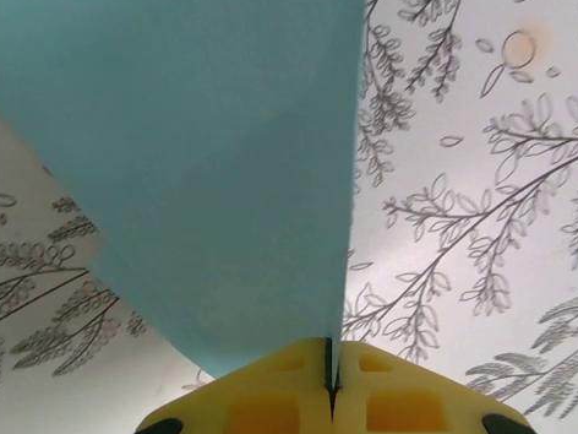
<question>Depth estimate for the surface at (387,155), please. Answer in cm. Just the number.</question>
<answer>11.1</answer>
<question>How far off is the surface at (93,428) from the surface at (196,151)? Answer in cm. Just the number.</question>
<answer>6.9</answer>
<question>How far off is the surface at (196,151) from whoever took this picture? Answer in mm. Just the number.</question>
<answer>104</answer>
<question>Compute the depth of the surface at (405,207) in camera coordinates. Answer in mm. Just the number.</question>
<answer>116</answer>
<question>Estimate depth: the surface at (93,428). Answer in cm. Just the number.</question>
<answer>11.6</answer>
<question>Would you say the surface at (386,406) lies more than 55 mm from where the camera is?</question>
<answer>Yes</answer>
